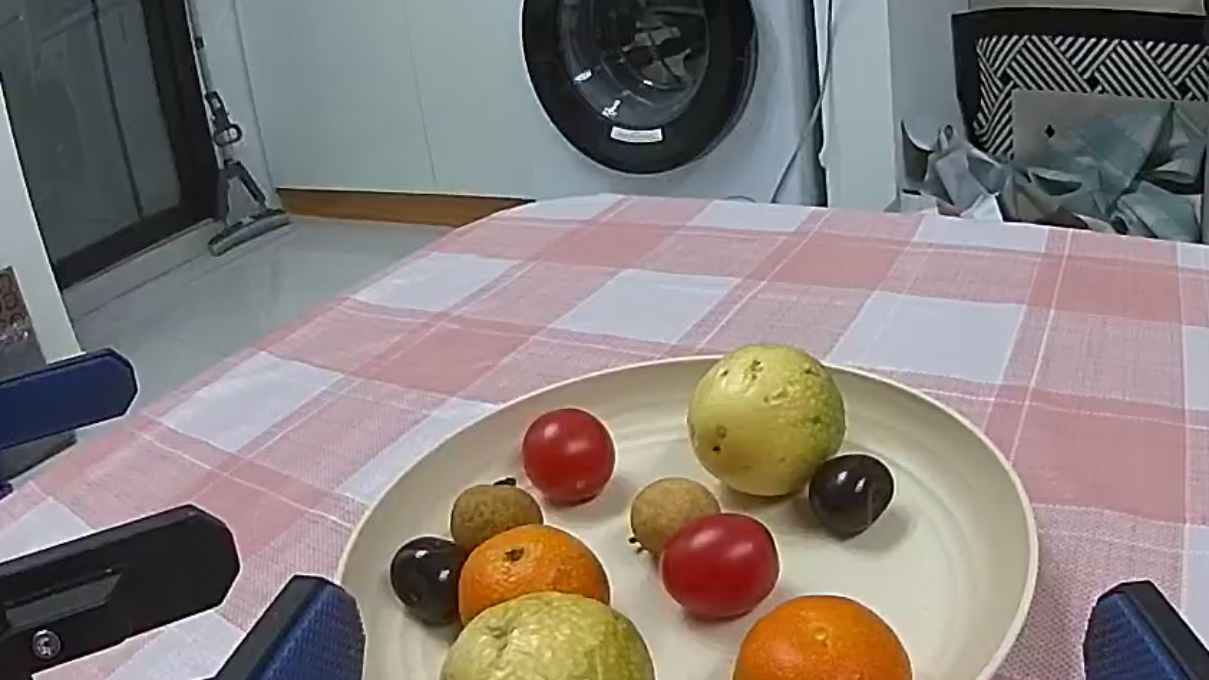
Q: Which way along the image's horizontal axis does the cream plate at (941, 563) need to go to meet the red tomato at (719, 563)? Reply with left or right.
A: Left.
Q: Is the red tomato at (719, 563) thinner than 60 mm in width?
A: Yes.
